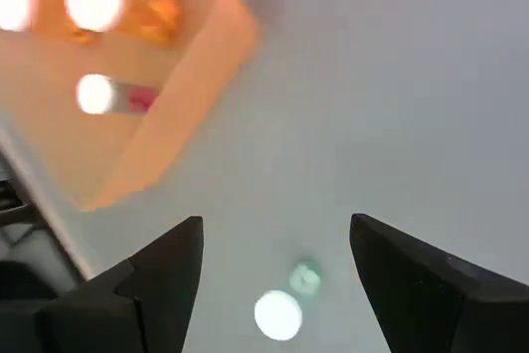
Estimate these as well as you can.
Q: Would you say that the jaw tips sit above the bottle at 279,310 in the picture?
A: yes
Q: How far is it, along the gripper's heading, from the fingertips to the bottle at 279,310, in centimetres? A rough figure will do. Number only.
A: 5
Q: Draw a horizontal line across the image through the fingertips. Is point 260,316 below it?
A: yes
